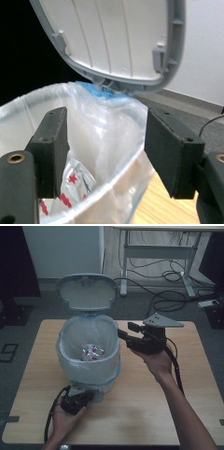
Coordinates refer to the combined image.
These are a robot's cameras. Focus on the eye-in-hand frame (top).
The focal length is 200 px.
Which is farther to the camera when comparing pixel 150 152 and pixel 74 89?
pixel 74 89

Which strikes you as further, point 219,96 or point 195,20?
point 219,96

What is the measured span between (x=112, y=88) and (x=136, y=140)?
0.258ft

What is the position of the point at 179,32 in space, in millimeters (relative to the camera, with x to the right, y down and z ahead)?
(56, -66, 175)

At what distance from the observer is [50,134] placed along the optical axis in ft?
0.247

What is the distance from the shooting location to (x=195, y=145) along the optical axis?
0.074 metres

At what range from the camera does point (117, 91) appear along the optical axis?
275 millimetres

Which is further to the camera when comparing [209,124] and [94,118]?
[209,124]

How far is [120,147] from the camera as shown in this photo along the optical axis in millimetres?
263

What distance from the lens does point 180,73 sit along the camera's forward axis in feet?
5.786

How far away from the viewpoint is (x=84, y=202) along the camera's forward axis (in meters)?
0.145

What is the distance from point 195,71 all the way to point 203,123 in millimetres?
418

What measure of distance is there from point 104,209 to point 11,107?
0.185 meters

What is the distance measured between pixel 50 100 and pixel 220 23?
1531 millimetres

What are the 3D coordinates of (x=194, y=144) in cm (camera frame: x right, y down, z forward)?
(2.8, 1.1, 7.4)

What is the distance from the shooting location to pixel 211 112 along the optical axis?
5.706ft

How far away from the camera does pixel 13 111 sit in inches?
10.39
